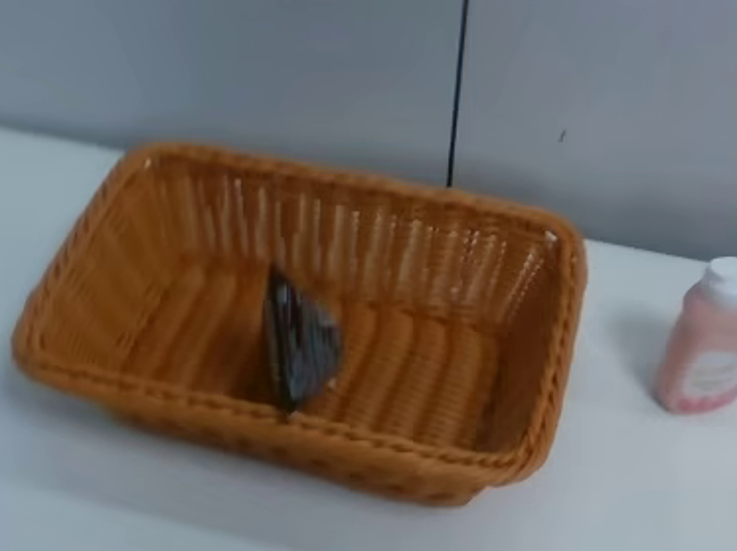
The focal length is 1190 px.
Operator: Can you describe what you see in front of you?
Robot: A brown woven basket sits on a white surface, with a dark, shiny object inside it. To the right is a small pink bottle with a white cap, partly cut off by the edge of the view. Behind them is a grey panel with a dark vertical line.
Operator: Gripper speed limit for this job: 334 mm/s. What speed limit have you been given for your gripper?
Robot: 334 mm/s
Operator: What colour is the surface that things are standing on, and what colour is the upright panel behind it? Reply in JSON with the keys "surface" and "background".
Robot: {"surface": "white", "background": "grey"}
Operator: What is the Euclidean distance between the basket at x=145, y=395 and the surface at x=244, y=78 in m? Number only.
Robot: 0.28
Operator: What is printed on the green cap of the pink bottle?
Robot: The cap is white, not green.
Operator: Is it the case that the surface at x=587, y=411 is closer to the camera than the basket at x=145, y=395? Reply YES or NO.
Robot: NO
